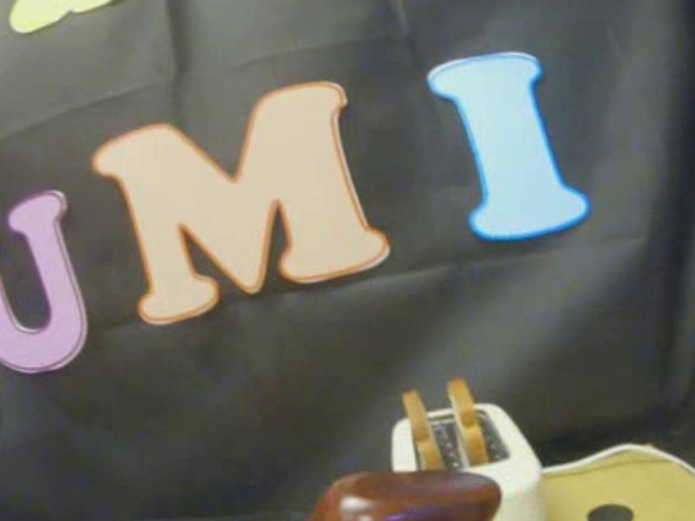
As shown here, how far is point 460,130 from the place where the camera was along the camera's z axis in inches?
29.27

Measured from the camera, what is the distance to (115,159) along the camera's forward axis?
750 millimetres

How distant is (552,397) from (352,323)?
0.297m

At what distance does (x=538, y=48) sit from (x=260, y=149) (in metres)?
0.445

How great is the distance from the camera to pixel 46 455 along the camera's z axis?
75.8cm

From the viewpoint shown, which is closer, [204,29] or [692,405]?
[692,405]

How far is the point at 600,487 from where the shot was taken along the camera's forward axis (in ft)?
1.891

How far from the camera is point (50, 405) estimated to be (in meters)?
0.758

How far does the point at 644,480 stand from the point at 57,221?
0.906m

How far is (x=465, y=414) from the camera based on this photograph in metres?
0.479

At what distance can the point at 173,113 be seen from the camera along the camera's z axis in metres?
0.757

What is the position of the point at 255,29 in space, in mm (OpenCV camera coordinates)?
(-133, -407, 769)

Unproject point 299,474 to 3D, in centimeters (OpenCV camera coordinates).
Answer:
(-7.1, 35.5, 75.5)

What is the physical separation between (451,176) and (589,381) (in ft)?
1.209

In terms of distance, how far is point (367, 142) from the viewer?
29.58 inches

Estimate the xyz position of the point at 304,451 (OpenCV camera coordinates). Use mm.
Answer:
(-62, 313, 753)

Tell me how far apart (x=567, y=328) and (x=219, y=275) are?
48.1 centimetres

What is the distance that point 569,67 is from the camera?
73.6cm

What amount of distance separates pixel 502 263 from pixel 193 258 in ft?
1.387
